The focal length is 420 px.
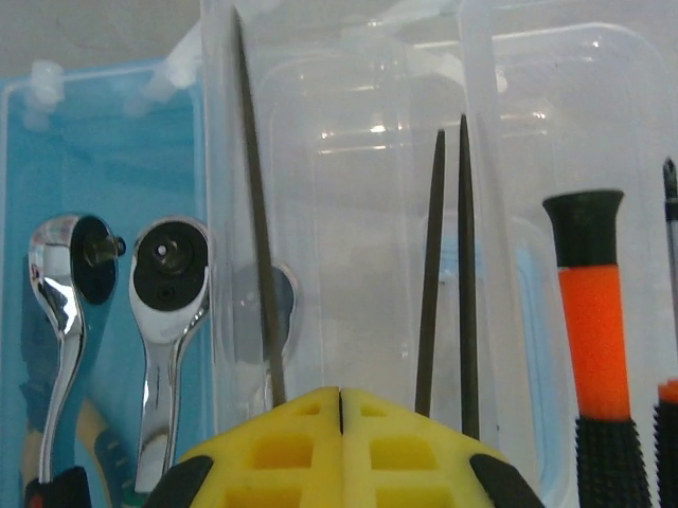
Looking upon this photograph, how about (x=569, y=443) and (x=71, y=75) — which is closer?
(x=71, y=75)

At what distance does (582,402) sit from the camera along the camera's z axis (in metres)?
0.092

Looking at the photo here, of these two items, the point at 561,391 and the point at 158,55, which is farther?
the point at 158,55

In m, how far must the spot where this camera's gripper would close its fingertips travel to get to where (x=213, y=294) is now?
0.058

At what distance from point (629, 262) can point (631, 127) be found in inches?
2.65

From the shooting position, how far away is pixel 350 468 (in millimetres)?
60

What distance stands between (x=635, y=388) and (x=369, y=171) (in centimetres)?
16.3

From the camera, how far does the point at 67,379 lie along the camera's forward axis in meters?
0.128

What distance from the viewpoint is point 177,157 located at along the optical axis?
8.93 inches

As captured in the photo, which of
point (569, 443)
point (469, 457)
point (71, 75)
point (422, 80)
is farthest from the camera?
point (422, 80)

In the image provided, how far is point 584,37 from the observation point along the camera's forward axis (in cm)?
21.1

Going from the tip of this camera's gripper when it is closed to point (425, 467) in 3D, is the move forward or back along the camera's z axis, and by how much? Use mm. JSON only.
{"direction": "back", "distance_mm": 24}

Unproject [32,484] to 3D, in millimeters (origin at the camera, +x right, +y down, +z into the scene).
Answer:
(-92, 70, 125)

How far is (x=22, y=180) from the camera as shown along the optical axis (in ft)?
0.760

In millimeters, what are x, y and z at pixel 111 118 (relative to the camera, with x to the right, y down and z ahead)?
(-85, -53, 158)

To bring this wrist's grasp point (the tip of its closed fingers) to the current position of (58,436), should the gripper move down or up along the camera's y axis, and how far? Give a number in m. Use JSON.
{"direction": "down", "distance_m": 0.021}

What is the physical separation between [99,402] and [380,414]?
19.6 cm

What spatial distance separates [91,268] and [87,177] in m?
0.126

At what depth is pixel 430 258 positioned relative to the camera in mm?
208

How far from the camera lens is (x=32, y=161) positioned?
230mm

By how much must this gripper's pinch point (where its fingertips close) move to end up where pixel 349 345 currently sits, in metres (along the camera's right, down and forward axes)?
(0.006, 0.010, 0.116)

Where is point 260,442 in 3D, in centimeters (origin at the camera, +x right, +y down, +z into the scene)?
(-1.2, 3.1, 6.9)

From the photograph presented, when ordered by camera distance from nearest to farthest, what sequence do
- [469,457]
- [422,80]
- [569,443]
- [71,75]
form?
[469,457] → [71,75] → [569,443] → [422,80]

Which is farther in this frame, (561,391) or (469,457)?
(561,391)

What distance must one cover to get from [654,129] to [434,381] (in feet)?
0.538

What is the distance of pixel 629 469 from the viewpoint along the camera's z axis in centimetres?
8.7

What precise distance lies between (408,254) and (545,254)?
0.217 ft
